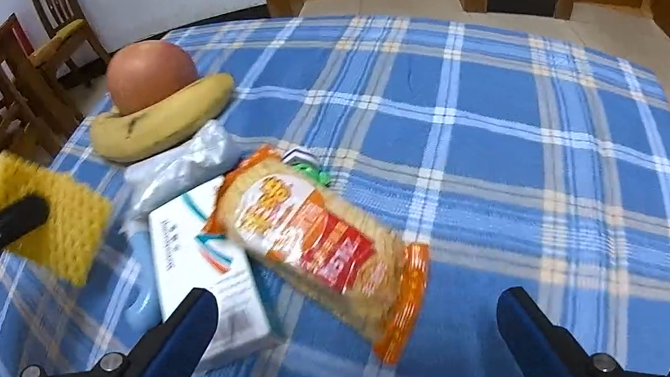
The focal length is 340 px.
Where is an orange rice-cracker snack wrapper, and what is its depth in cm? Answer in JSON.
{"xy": [328, 247], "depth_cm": 13.0}
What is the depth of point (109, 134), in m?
0.20
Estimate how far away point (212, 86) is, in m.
0.21
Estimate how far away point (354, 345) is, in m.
0.13
